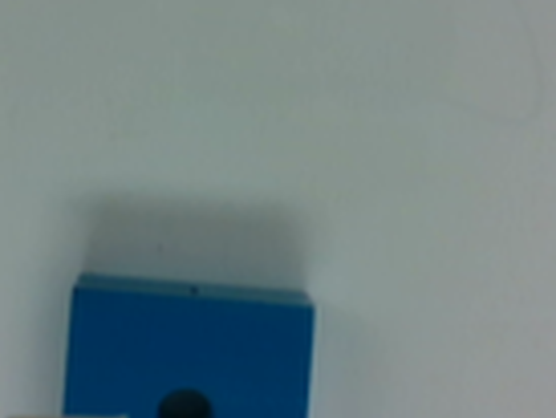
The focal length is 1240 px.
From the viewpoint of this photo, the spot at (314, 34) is 38 centimeters away.
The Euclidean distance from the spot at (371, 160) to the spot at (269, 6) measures 6 centimeters.
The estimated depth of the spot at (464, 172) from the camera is 38 centimeters.
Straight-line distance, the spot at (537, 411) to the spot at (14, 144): 18 centimeters.
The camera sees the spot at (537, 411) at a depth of 39 centimeters.
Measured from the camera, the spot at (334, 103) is 38 centimeters away.
